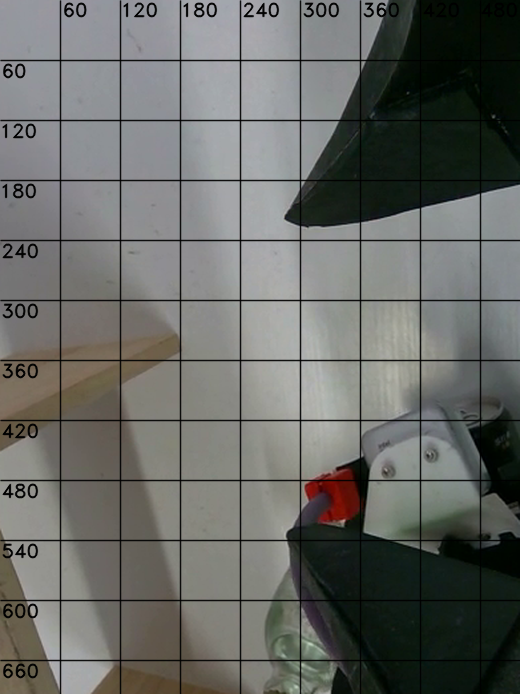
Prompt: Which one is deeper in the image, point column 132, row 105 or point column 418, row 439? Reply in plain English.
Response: Out of point column 418, row 439 and point column 132, row 105, the one further from the camera is point column 132, row 105.

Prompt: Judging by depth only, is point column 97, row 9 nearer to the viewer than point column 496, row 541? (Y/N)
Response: N.

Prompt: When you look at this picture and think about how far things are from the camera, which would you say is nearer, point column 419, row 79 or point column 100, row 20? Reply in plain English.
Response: Of point column 419, row 79 and point column 100, row 20, the camera is closer to point column 419, row 79.

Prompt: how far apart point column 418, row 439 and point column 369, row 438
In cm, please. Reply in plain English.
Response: The estimated distance from point column 369, row 438 to point column 418, row 439 is 2.2 centimeters.

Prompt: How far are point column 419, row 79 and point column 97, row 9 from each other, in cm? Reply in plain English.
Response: The distance separating point column 419, row 79 and point column 97, row 9 is roughly 39.0 centimeters.

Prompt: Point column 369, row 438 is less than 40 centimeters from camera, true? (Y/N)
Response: Y.

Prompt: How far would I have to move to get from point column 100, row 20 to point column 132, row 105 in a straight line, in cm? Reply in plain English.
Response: The vector from point column 100, row 20 to point column 132, row 105 has a length of 6.2 centimeters.

